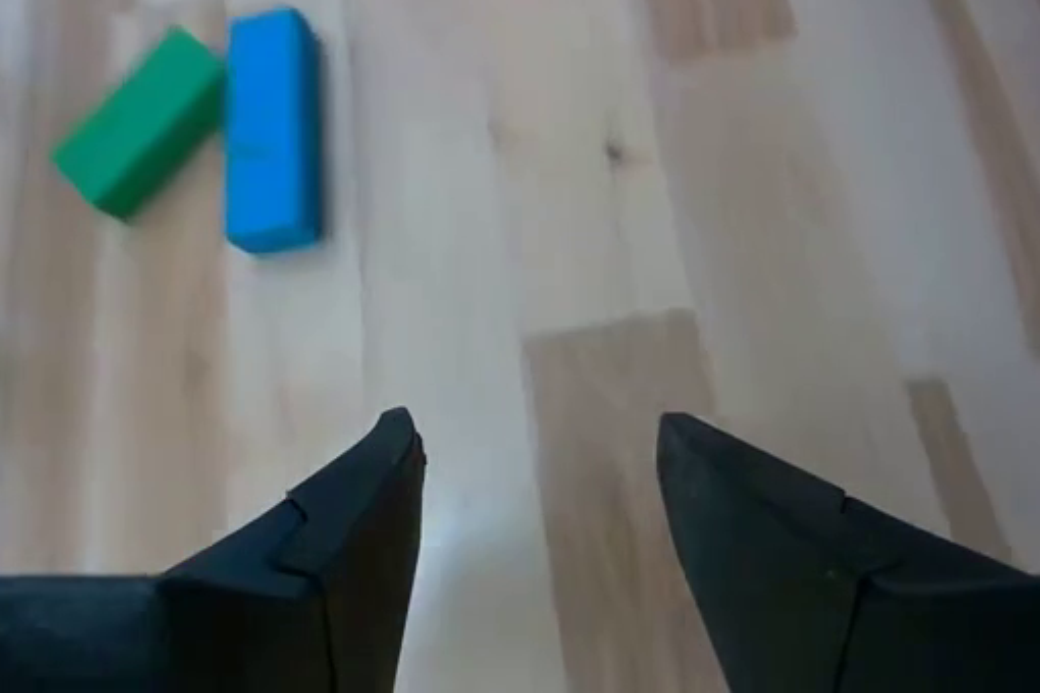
Suppose a robot must pull the green block @ (131,143), not push it, so it ends up further off-centre in the image. Which side of the green block @ (131,143) should the gripper hold, right or left?
(1) left
(2) right
1
Which of the image's two halves, left or right, should you print if you want the green block @ (131,143) out of the print?
(1) left
(2) right
2
